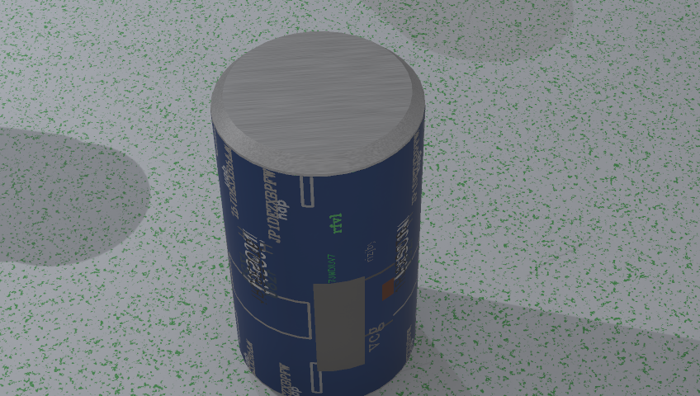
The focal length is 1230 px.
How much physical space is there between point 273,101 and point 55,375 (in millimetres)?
150

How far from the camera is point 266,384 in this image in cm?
44.2

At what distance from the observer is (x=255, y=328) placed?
0.422m

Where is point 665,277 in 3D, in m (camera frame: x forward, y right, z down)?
(0.482, 0.124, 0.031)

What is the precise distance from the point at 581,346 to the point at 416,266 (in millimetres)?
80

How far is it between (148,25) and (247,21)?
4.8 centimetres

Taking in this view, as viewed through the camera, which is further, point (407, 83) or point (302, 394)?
point (302, 394)

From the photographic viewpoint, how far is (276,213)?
0.371m

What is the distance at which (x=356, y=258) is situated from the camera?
385 millimetres

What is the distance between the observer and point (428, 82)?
0.567 metres

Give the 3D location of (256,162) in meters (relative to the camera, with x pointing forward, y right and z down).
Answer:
(0.360, -0.027, -0.010)

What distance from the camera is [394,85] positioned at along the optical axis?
377mm

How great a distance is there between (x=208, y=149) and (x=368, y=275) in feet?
0.541

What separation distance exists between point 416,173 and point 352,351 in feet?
0.235

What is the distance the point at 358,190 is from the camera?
1.195 ft

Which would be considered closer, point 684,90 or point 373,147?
point 373,147

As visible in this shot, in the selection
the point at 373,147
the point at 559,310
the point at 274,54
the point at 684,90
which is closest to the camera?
the point at 373,147

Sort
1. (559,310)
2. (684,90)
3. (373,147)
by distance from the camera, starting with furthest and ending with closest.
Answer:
1. (684,90)
2. (559,310)
3. (373,147)

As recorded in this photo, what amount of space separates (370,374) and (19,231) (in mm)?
166

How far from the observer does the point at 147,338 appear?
0.464 meters

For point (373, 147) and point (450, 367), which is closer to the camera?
point (373, 147)

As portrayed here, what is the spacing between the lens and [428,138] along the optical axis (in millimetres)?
540

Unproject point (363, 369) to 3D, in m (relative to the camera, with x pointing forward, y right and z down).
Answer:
(0.427, 0.005, 0.059)
